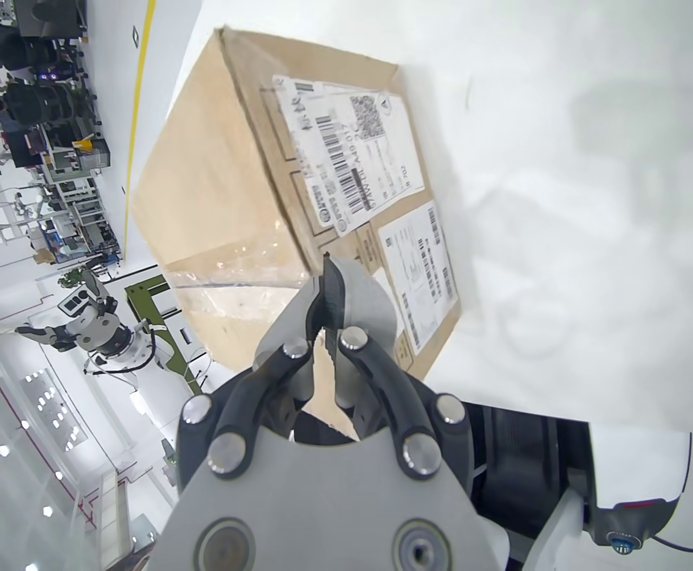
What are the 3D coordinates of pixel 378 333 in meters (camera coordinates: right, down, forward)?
(0.014, 0.022, 0.091)

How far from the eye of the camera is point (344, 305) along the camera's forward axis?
94 mm

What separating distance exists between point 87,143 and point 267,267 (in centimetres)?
457.4

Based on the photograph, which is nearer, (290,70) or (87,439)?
(290,70)

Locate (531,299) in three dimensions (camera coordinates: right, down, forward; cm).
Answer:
(16.7, 2.5, 21.2)

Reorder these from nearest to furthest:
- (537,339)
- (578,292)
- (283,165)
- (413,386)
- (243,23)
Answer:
(413,386) → (283,165) → (578,292) → (537,339) → (243,23)

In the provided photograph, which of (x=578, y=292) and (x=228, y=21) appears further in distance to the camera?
(x=228, y=21)

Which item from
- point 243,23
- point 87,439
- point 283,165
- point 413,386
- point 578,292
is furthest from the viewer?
point 87,439

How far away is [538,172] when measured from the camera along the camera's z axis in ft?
0.570

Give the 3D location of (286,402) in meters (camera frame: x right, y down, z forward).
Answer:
(-0.015, 0.039, 0.075)

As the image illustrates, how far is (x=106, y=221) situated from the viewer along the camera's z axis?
4458mm

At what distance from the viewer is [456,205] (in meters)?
0.222

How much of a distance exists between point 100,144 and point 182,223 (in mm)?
4447

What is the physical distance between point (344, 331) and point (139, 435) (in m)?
6.821

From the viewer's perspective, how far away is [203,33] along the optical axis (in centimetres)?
34.9

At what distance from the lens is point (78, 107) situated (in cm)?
289.0

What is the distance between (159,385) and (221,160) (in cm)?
51.6

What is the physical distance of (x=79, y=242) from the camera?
14.112ft

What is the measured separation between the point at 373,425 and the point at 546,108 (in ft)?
0.699

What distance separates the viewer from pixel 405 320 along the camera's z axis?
7.71 inches

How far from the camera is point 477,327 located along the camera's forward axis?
0.844ft

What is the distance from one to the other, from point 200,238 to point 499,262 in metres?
0.255

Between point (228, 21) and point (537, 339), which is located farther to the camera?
point (228, 21)
